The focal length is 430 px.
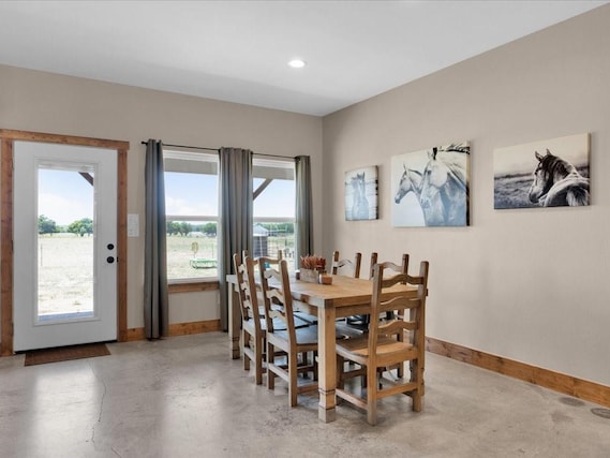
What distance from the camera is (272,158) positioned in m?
5.64

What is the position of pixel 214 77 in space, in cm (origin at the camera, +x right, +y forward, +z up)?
(-94, 447, 158)

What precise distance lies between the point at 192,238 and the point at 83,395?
2304 millimetres

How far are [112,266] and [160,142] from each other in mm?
1474

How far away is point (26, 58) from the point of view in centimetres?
405

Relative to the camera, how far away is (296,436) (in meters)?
2.53

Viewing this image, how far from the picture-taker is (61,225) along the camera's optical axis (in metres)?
4.46

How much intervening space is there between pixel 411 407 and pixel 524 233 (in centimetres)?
168

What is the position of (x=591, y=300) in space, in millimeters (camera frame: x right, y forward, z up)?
(2055, 2994, -516)

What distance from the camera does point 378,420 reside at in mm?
2712

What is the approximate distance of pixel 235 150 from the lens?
208 inches

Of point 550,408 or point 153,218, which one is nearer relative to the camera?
point 550,408

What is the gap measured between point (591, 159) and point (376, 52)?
1.95m

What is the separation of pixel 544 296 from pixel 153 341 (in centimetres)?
389

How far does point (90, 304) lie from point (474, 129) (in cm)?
426

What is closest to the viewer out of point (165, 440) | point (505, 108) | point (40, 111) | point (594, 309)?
point (165, 440)

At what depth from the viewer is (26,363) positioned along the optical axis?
3.98 m

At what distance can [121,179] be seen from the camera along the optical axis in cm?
471

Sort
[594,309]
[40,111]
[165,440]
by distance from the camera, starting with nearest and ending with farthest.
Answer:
[165,440] → [594,309] → [40,111]

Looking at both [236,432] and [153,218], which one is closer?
[236,432]

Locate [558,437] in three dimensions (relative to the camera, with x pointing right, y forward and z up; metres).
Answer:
(1.50, 2.48, -1.23)

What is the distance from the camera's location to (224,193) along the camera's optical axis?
204 inches
